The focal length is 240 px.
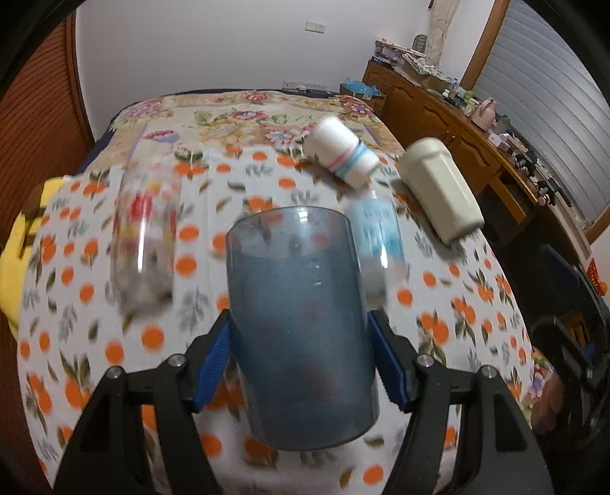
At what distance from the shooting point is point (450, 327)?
0.218m

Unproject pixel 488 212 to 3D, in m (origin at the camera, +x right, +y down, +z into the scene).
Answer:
(1.109, -0.244, 1.057)

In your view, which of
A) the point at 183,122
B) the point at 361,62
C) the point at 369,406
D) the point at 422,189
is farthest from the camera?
the point at 361,62

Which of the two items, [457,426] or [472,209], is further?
[472,209]

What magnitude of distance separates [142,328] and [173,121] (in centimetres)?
94.0

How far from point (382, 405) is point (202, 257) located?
0.208 meters

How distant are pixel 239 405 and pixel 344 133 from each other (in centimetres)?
30.4

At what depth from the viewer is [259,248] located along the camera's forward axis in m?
0.095

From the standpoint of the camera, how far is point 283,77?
5.332ft

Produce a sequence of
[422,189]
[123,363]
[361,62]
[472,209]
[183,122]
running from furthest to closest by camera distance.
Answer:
[361,62] > [183,122] > [422,189] > [472,209] > [123,363]

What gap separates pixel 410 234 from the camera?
0.279 metres

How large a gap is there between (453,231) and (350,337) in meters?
0.239

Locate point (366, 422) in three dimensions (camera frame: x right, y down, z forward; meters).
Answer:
(0.027, 0.072, 0.078)

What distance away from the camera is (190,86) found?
4.618ft

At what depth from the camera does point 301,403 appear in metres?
0.077

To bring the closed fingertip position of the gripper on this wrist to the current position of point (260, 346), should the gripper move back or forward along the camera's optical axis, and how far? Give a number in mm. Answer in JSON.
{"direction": "back", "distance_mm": 44}

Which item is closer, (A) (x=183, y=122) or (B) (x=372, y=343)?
(B) (x=372, y=343)

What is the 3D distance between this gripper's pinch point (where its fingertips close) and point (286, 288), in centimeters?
4.7

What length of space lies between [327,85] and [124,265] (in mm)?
2340

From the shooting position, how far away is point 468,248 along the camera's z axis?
0.300 m

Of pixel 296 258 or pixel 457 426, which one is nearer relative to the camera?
pixel 296 258

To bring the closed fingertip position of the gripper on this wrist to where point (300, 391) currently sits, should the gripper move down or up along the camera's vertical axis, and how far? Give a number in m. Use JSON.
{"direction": "down", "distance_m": 0.018}

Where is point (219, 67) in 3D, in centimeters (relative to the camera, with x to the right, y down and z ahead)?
(-67.4, -150.1, 136.3)

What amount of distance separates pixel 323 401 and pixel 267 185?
0.238 m

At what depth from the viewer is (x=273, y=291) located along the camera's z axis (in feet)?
0.292

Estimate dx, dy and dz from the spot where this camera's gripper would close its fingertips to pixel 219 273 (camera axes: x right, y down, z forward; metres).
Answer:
(-0.073, -0.017, 0.065)

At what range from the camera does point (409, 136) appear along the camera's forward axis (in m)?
1.481
